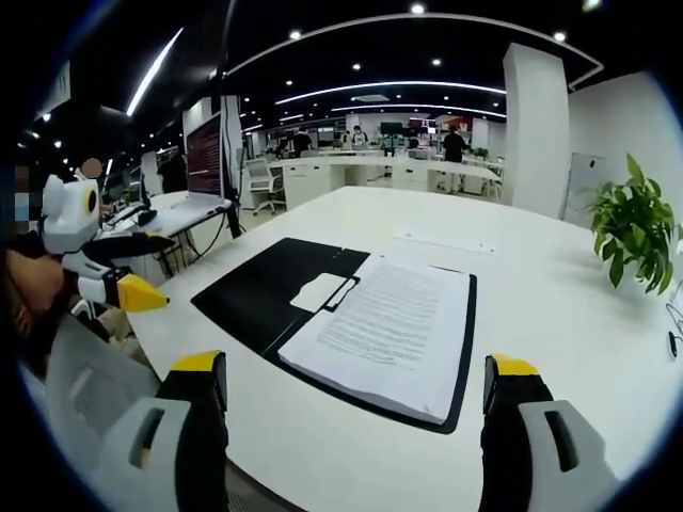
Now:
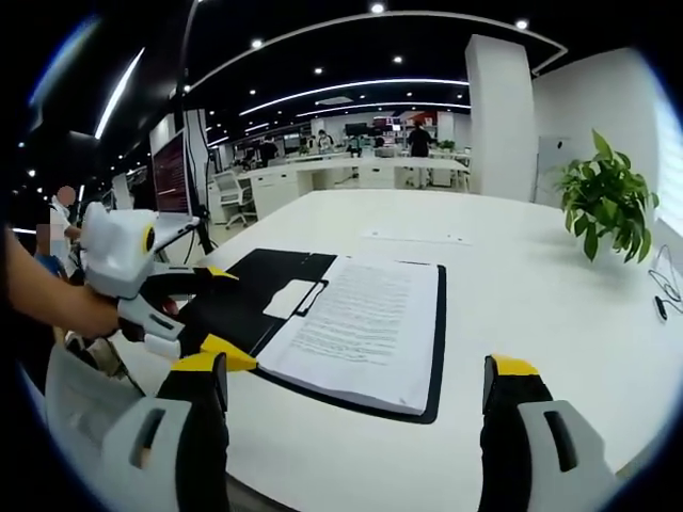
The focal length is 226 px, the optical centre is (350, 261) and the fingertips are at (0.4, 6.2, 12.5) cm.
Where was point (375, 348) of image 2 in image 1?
[403, 351]
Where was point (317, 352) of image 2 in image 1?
[344, 350]
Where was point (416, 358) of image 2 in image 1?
[443, 366]
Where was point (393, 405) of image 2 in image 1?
[416, 412]
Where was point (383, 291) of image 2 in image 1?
[415, 295]
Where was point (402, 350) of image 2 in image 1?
[430, 356]
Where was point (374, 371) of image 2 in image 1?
[400, 375]
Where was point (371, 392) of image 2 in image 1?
[396, 397]
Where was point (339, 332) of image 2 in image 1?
[368, 331]
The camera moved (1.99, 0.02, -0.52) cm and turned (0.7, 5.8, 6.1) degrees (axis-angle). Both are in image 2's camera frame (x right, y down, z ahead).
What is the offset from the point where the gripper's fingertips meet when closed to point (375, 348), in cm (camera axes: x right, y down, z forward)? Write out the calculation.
Same point in image 1: (403, 351)
Lens distortion: too large to triangulate
Depth ≈ 26.6 cm
Right of the camera ≈ 3.1 cm
Down from the camera ≈ 10.8 cm
From the fingertips = (right, down, depth) − fingertips = (3.1, 10.8, 26.6) − (0.4, 6.2, 12.5) = (2.7, 4.6, 14.1) cm
Is that point where the fingertips would close? no
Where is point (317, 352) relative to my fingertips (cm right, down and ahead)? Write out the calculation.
Same point in image 1: (344, 350)
Lens distortion: too large to triangulate
Depth ≈ 26.8 cm
Right of the camera ≈ -4.2 cm
Down from the camera ≈ 11.5 cm
From the fingertips = (right, down, depth) − fingertips = (-4.2, 11.5, 26.8) − (0.4, 6.2, 12.5) = (-4.6, 5.3, 14.3) cm
Is that point where the fingertips would close? no
